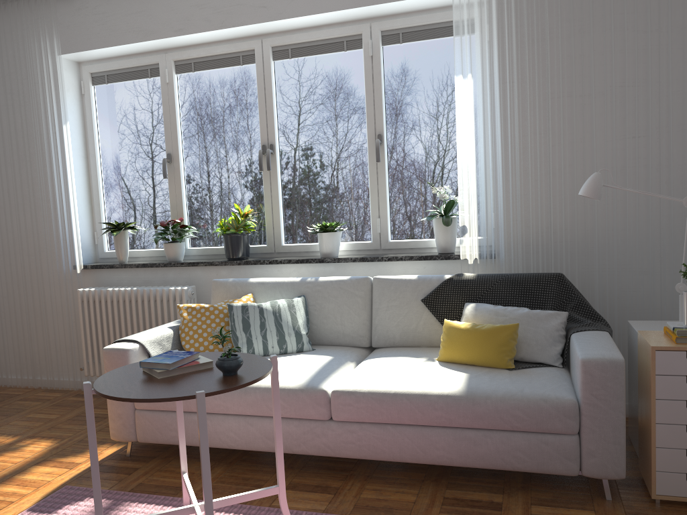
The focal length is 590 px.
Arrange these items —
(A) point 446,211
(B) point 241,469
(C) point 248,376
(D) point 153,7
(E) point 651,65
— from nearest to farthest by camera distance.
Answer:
(C) point 248,376 < (B) point 241,469 < (E) point 651,65 < (A) point 446,211 < (D) point 153,7

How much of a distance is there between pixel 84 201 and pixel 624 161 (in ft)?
12.2

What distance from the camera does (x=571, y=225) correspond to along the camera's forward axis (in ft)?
10.8

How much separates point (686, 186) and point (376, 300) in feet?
5.71

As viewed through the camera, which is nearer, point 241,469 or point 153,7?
point 241,469

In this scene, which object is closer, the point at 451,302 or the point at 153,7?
the point at 451,302

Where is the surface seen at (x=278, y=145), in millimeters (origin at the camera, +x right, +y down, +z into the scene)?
(-447, -848, 4109)

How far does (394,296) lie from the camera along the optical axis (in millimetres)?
3328

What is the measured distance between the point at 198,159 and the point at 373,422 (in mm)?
2516

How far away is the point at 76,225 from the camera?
4.29 metres

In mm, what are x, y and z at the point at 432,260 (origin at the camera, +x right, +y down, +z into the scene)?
(540, -45, 3616)

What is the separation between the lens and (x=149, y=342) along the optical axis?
3125mm

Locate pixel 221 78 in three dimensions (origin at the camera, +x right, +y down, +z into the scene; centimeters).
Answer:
(-86, -133, 418)

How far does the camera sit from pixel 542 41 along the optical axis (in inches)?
127

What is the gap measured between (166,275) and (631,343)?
2.96 m

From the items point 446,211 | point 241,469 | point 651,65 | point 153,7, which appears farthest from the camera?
point 153,7

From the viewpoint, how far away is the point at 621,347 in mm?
3281

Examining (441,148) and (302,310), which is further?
(441,148)

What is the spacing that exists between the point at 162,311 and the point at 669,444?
3.03 metres

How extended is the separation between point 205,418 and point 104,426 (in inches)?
83.0

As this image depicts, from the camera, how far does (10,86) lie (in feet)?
14.1

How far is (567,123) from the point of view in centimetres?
324

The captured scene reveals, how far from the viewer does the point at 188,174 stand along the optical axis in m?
4.34
